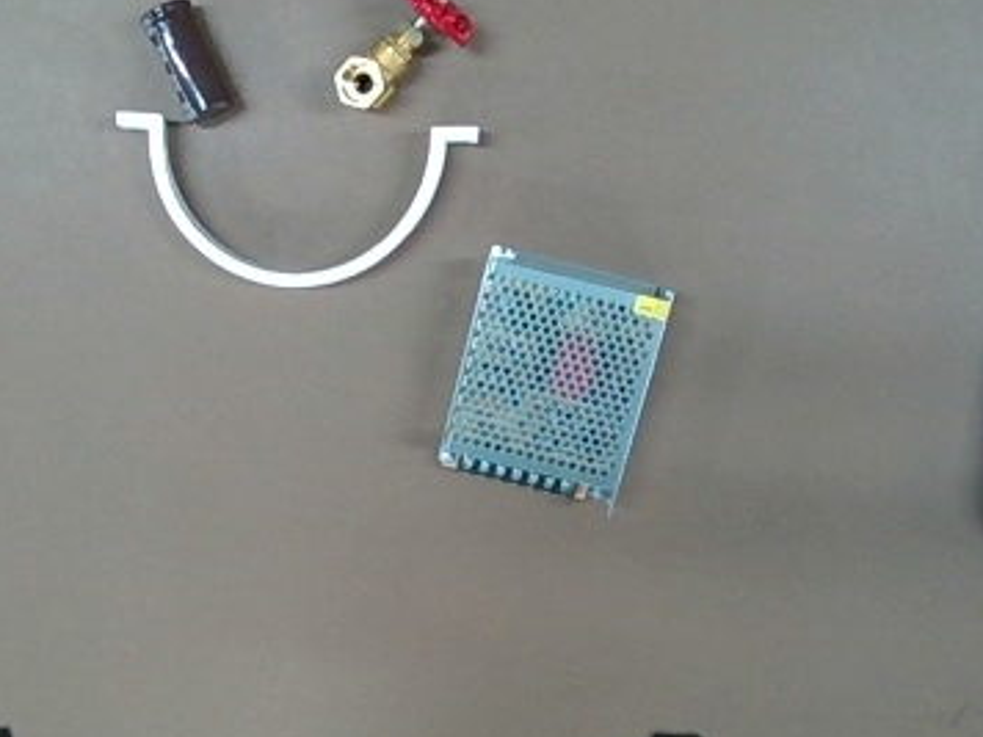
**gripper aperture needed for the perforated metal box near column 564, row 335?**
10.1 centimetres

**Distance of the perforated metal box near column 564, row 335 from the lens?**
58.3 centimetres

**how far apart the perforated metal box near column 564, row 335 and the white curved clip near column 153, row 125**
25.2 centimetres

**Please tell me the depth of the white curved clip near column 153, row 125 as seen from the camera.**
58.5 centimetres

